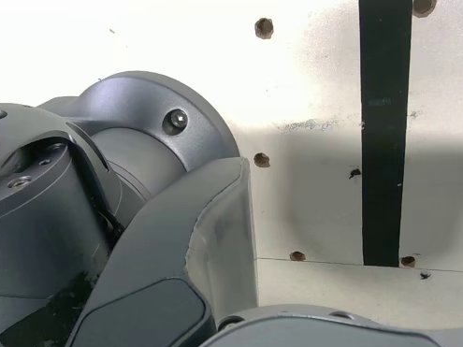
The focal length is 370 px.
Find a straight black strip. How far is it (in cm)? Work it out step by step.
Position in the image: (384, 121)
Endpoints: (361, 122), (406, 122)
Size in the image = 406 - 361 = 45 px
Real size ≈ 2.0 cm
Depth = focal length · real size / size in the image = 370 · 2.0 / 45 = 16.4 cm
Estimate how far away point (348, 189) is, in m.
0.195
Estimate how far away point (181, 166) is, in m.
0.188
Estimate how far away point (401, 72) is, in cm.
15.7
